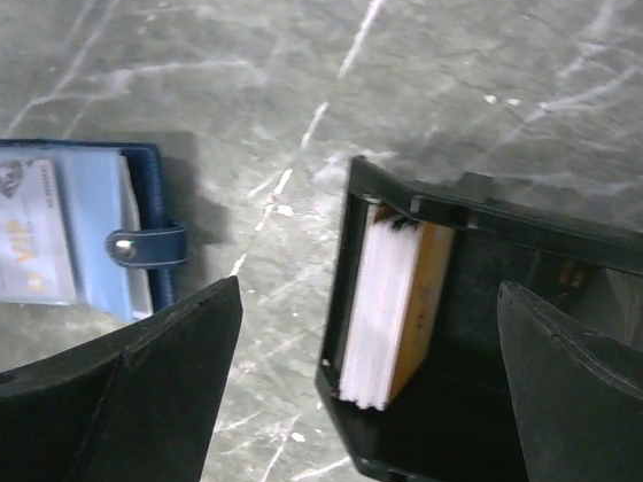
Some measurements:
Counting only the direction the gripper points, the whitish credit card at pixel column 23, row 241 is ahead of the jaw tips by 10.3 cm.
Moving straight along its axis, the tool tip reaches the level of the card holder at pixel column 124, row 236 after 7.7 cm.
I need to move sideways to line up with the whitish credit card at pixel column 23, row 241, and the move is 21.3 cm left.
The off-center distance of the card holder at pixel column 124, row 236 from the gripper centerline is 12.8 cm left.
